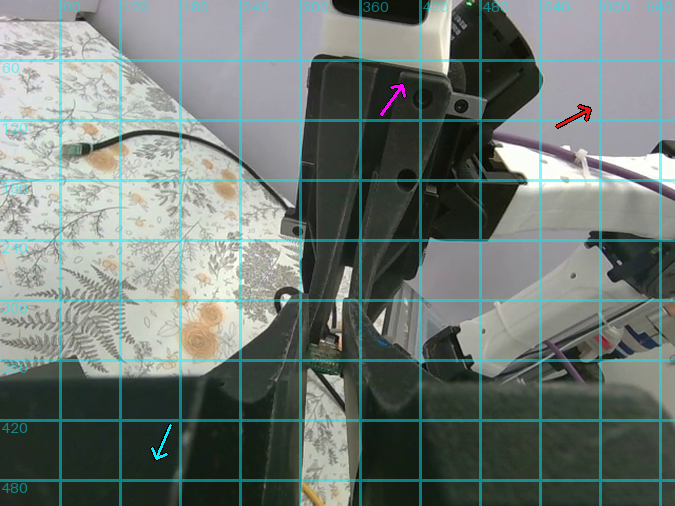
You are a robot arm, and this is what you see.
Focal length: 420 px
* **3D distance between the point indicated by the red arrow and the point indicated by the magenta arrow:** 59 cm
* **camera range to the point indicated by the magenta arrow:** 17 cm
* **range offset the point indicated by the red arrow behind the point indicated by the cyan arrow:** 58 cm
